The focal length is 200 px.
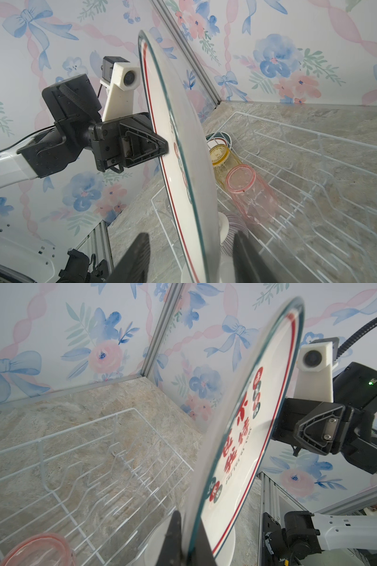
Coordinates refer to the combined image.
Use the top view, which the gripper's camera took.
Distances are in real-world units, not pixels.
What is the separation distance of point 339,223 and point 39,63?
34.65 inches

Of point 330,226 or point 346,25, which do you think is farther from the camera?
point 346,25

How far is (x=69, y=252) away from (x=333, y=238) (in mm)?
585

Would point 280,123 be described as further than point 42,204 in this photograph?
No

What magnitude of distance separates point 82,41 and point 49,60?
12.4 centimetres

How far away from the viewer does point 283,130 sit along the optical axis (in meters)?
0.559

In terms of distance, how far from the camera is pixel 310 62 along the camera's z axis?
19.79 inches

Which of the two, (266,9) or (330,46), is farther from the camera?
(266,9)

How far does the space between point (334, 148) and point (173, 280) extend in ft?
1.501

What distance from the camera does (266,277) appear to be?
0.218ft

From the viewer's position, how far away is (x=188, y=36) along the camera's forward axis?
32.08 inches

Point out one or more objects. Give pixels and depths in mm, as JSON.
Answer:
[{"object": "yellow tumbler", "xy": [221, 155], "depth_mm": 476}, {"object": "pink tumbler", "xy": [246, 190], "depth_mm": 377}]

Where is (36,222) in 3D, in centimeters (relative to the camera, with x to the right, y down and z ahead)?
(-54.1, 26.8, 72.1)

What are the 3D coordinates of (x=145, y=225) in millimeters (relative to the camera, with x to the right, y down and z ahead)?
(-137, 251, 646)

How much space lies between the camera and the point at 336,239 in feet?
1.084

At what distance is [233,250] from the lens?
0.305 ft

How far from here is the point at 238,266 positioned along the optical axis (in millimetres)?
83

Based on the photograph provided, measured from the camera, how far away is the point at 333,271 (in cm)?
30.7
